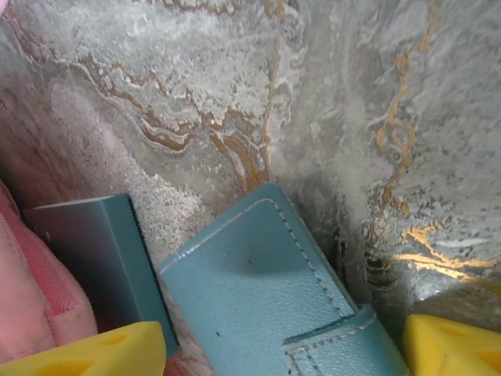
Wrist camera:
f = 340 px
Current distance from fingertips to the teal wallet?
0.5 inches

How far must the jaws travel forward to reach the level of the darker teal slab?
3.5 inches

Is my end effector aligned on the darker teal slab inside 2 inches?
nope

